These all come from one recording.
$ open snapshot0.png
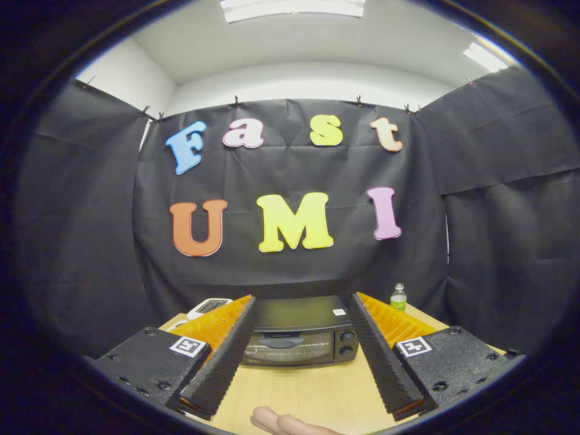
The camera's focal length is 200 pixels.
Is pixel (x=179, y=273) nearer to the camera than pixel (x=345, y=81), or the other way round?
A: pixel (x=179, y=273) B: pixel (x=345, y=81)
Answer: A
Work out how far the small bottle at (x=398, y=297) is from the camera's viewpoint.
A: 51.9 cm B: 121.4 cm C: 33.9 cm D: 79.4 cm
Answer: A
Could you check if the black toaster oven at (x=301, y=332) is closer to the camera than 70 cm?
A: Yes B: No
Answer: A
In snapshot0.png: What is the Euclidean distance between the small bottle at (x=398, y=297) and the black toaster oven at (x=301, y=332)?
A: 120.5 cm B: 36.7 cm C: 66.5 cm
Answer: B
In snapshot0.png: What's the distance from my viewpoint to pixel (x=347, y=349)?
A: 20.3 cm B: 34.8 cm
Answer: B
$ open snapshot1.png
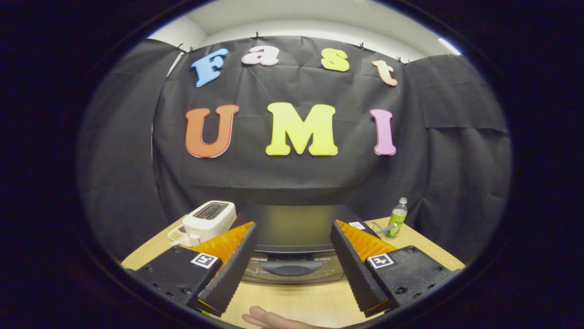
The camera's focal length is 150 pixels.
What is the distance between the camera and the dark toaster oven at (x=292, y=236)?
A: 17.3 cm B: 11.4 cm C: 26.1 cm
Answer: C
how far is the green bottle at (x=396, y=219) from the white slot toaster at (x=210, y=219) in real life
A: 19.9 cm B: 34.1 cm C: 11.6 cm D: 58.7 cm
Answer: D
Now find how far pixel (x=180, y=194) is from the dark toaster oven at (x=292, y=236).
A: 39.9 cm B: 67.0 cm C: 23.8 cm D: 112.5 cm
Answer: B
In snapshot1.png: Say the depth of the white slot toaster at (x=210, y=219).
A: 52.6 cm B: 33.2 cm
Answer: B
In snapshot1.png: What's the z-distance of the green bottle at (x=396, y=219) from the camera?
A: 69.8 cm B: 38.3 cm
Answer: B
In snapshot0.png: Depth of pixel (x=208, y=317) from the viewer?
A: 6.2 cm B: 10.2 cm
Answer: B
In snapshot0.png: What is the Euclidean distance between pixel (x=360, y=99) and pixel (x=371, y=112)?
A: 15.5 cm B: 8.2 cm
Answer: A
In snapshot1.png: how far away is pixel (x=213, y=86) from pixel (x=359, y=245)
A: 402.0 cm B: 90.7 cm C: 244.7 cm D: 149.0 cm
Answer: B
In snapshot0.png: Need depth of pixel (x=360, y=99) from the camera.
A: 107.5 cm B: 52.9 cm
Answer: A
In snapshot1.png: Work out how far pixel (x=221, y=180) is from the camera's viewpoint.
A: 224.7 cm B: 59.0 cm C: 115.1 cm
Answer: B
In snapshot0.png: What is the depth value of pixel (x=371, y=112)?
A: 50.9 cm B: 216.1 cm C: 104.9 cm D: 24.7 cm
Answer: C
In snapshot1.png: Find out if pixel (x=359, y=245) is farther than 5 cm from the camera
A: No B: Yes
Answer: B
